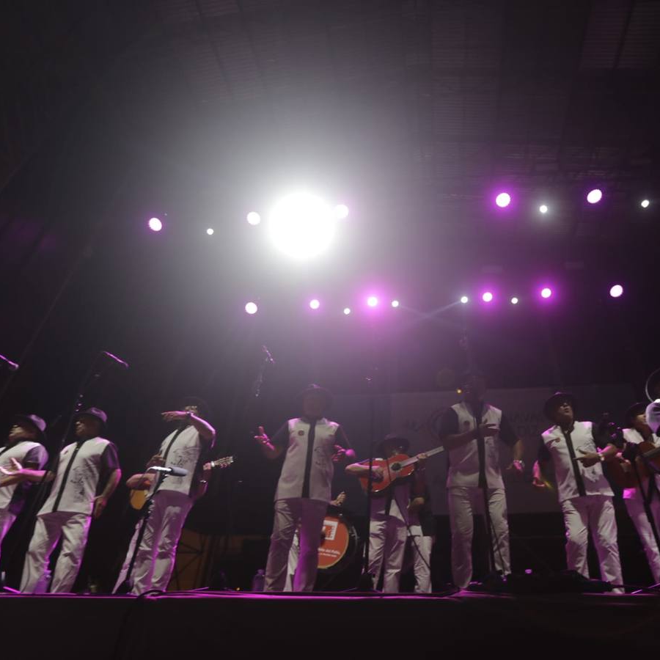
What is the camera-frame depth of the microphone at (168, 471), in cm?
373.2
